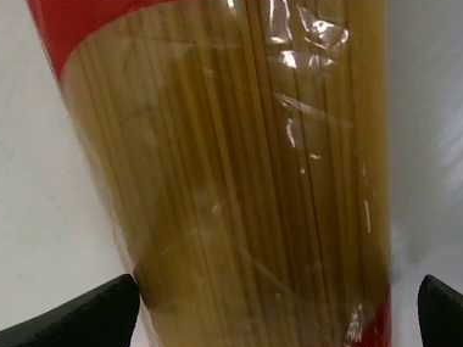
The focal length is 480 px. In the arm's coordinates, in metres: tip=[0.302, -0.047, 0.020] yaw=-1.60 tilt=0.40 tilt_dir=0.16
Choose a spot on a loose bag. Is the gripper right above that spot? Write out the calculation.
Loose bag: pixel (240, 175)
Going straight down, the gripper lands at: (275, 283)
Offset right in the picture ≈ -0.005 m
Offset up in the picture ≈ 0.043 m
Picture right, in the arm's axes = (cos(yaw), sin(yaw)) = (cos(-1.60), sin(-1.60)) = (-0.029, -1.000)
Picture up, in the arm's axes = (-sin(yaw), cos(yaw)) = (1.000, -0.029)
Move = offset right × picture right + offset up × picture up = -0.005 × (-0.029, -1.000) + 0.043 × (1.000, -0.029) = (0.043, 0.004) m
New position = tip + move = (0.302, -0.047) + (0.043, 0.004) = (0.345, -0.043) m
Length of the move = √(0.043² + 0.004²) = 0.043 m
Lined up (within 0.02 m)? 0.043 ≥ 0.02, so no
